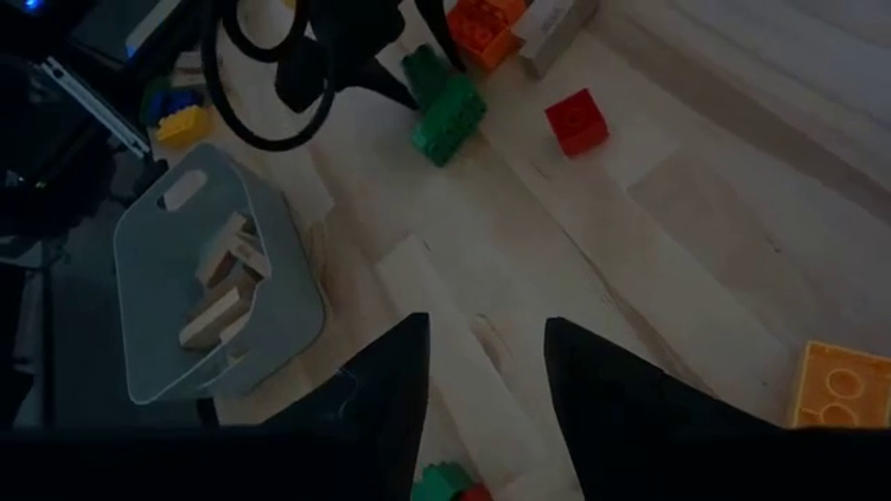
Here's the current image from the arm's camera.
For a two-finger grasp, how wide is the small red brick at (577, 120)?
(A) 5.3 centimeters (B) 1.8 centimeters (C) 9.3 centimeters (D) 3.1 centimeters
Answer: (D)
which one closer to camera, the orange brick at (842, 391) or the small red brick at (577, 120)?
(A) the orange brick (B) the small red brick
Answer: (A)
